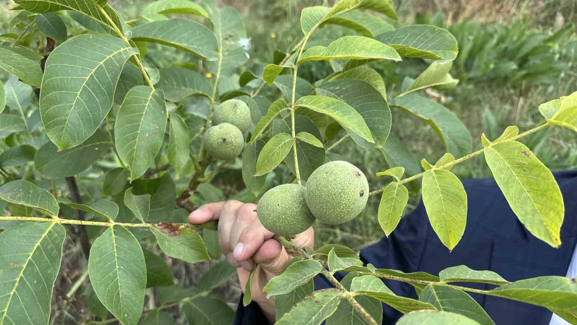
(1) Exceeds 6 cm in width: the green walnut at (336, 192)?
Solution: no
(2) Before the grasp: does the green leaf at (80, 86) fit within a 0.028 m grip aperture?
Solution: no
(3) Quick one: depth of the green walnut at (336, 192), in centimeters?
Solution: The depth is 40.0 cm.
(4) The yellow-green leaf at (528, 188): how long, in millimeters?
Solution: Best guess, 77 mm.
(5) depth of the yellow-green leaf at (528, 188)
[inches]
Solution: I'd estimate 14.0 in.
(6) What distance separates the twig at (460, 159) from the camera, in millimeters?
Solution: Its depth is about 411 mm.
